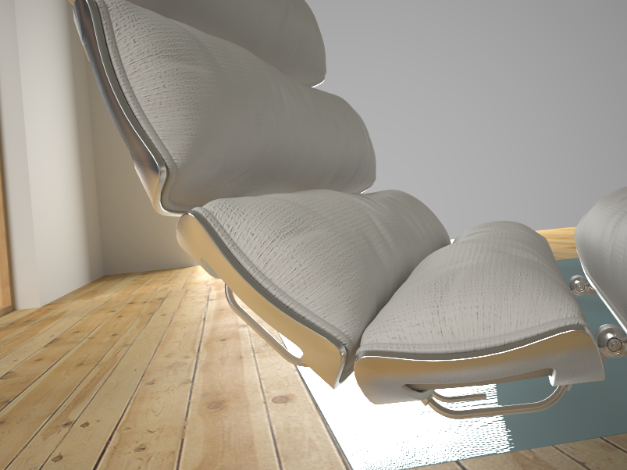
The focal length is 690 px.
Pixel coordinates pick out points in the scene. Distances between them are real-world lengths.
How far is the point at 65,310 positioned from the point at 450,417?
10.9 ft

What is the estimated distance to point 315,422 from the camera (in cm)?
126

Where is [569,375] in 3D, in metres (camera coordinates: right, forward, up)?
(0.13, 0.36, -0.07)

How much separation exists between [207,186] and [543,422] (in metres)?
0.87

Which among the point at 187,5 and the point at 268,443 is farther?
the point at 268,443

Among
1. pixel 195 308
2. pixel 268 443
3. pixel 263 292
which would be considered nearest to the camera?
pixel 263 292

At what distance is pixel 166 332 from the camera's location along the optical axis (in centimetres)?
248

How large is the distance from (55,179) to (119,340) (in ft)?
7.41

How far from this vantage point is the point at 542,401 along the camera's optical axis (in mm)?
443

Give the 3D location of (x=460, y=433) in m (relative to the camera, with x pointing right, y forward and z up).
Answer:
(0.24, 1.12, -0.32)

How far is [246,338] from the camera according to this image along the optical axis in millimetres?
2192

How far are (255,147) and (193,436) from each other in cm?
89

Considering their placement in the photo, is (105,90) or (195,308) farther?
(195,308)

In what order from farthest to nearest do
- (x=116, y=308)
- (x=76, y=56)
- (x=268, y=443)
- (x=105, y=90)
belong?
(x=76, y=56) → (x=116, y=308) → (x=268, y=443) → (x=105, y=90)

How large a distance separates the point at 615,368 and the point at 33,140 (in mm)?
3380

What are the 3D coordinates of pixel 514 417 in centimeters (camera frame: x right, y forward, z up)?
(34, 117, -31)

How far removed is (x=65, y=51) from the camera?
497 centimetres

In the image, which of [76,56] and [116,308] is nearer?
[116,308]

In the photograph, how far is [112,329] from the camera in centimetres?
269

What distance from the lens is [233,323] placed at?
2.52 m

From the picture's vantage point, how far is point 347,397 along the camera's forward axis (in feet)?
4.61

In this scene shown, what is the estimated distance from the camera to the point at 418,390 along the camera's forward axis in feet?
1.42

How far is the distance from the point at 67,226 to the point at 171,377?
122 inches
